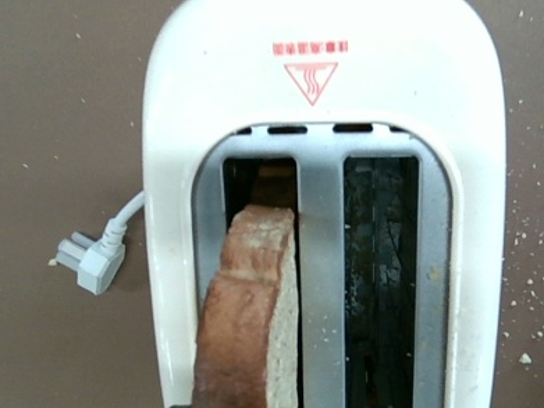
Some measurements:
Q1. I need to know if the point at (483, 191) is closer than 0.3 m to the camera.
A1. Yes

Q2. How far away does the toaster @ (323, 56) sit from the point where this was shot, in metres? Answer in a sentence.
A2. The depth at the toaster @ (323, 56) is 0.172 m.

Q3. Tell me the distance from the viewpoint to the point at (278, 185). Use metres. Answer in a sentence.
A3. From the viewpoint of this photo, the point at (278, 185) is 0.194 m away.

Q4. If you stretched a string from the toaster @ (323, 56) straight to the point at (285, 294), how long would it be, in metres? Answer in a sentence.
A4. Taking depth into account, the toaster @ (323, 56) and the point at (285, 294) are 0.076 m apart.

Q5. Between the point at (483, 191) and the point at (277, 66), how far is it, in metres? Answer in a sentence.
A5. The actual distance between the point at (277, 66) and the point at (483, 191) is close to 0.079 m.

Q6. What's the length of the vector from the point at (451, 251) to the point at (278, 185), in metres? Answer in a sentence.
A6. The estimated distance from the point at (278, 185) to the point at (451, 251) is 0.064 m.

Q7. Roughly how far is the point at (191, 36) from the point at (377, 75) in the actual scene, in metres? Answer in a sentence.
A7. The point at (191, 36) and the point at (377, 75) sit about 0.061 m from each other.

